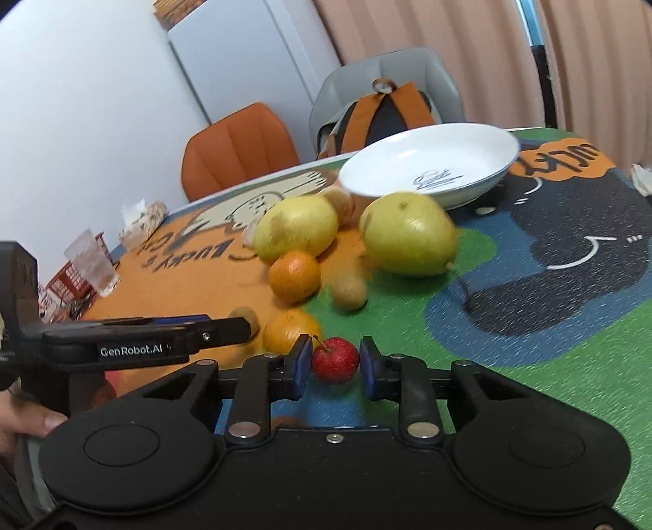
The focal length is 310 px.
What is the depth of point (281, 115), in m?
1.085
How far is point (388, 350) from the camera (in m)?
0.187
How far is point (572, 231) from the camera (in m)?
0.193
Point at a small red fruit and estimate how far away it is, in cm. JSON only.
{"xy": [335, 361], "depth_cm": 13.4}
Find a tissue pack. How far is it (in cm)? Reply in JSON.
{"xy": [143, 216], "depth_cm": 64.8}
